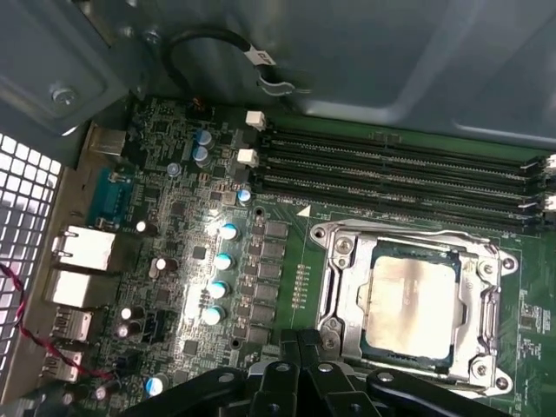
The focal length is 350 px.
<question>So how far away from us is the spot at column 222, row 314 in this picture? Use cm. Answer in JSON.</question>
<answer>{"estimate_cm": 17.0}</answer>
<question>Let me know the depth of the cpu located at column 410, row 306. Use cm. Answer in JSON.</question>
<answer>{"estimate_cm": 16.2}</answer>
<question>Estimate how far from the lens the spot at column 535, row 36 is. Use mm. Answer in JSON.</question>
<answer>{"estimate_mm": 113}</answer>
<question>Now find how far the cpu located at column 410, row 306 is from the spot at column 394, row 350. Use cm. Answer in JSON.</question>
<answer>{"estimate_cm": 2.2}</answer>
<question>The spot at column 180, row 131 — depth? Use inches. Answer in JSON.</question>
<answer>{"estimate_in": 7.6}</answer>
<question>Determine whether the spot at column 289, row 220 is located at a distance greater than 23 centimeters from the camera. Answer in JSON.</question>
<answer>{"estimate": false}</answer>
